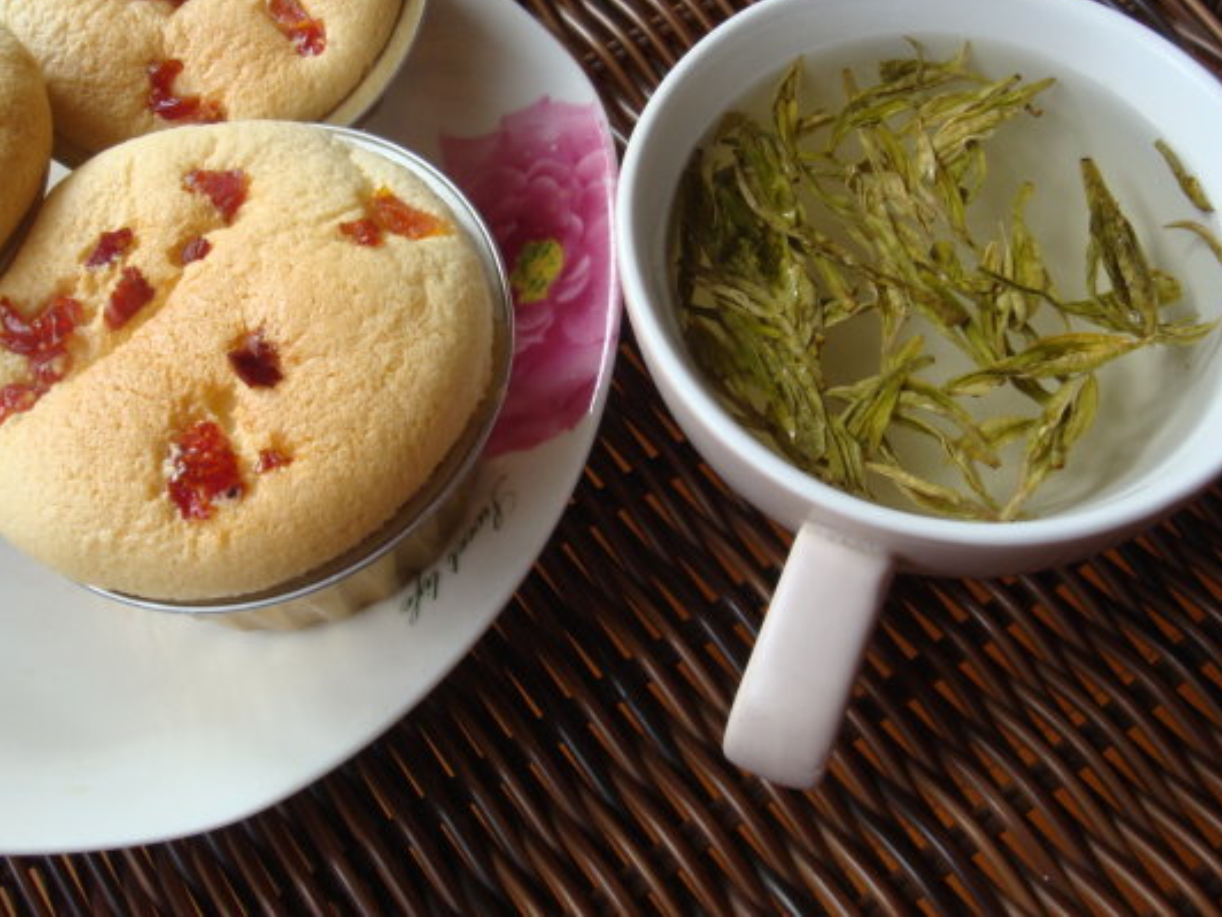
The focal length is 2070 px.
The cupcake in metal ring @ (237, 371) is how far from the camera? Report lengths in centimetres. 29.4cm.
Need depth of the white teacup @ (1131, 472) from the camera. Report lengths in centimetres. 27.9cm.
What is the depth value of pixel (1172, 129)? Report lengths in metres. 0.293m.
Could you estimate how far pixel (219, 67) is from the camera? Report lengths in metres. 0.326m.
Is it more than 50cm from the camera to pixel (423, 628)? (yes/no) No.
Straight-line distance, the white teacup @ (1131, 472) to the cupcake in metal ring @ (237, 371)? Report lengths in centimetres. 12.4cm.
